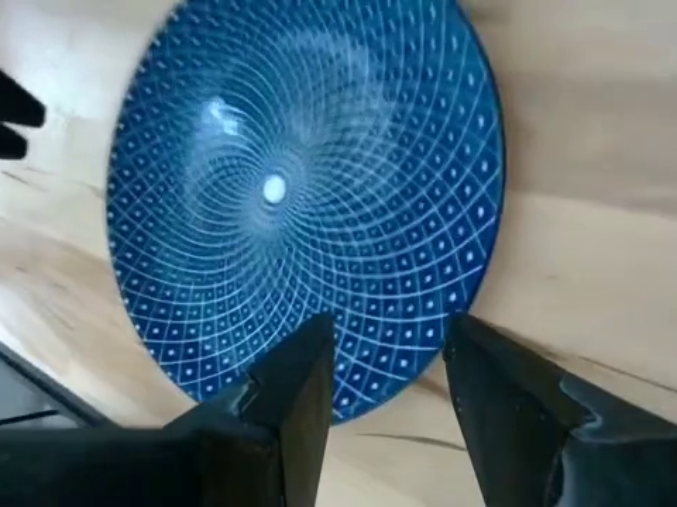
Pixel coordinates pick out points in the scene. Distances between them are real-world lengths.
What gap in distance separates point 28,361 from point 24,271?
0.069m

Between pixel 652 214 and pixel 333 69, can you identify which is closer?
pixel 652 214

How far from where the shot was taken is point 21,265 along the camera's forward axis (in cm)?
35.8

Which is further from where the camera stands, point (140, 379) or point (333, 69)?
point (140, 379)

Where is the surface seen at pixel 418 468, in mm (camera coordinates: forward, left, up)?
(183, -32, -87)

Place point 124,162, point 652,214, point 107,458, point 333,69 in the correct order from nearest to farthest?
point 107,458, point 652,214, point 333,69, point 124,162

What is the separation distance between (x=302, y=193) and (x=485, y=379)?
0.141 m

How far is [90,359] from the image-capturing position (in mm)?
309

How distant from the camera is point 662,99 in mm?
140

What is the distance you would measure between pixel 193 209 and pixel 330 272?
91 mm

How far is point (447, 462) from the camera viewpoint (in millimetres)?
177

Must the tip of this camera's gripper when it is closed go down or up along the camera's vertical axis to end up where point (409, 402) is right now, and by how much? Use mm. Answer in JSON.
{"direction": "down", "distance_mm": 43}

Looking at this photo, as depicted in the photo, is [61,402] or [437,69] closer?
[437,69]

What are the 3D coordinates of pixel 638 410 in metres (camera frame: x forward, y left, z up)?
(0.060, -0.041, -0.021)

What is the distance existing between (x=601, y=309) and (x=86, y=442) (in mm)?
158

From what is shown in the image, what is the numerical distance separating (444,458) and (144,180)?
20.7 cm

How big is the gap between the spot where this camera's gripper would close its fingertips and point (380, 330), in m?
0.076

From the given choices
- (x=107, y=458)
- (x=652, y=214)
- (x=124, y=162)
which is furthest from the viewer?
(x=124, y=162)

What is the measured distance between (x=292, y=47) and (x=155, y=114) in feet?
0.298

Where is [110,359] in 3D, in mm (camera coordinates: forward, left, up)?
(297, 146, -68)

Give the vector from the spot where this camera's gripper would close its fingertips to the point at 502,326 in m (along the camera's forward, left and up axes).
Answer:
(0.058, -0.046, -0.009)

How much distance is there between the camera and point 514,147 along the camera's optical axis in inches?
6.50

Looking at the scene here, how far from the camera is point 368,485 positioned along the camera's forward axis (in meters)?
0.195

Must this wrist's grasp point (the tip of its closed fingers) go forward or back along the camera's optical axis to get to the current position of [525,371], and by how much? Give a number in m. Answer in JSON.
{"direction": "back", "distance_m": 0.037}

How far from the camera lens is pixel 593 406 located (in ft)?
0.198

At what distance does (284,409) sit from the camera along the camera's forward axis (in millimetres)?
60

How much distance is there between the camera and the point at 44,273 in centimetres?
34.0
